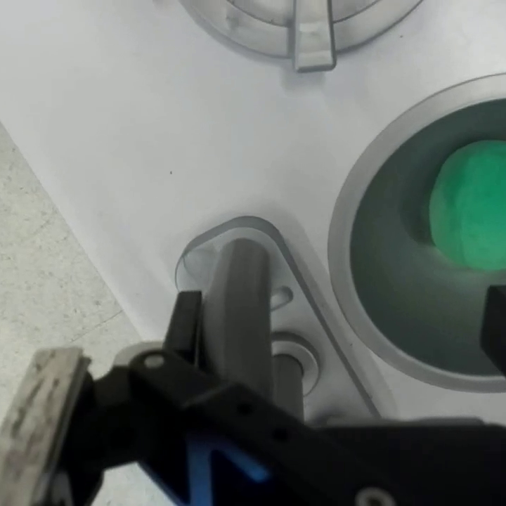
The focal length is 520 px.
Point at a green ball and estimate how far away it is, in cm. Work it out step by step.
Pixel: (496, 203)
Opposite edges: (494, 140), (494, 270)
Size in the image = 270 − 140 = 130 px
Real size ≈ 7.1 cm
Depth = focal length × real size / size in the image = 520 × 7.1 / 130 = 28.4 cm
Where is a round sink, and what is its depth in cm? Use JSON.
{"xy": [341, 245], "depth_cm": 28.4}
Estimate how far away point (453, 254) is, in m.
0.292
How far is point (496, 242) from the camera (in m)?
0.280
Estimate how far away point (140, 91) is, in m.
0.274
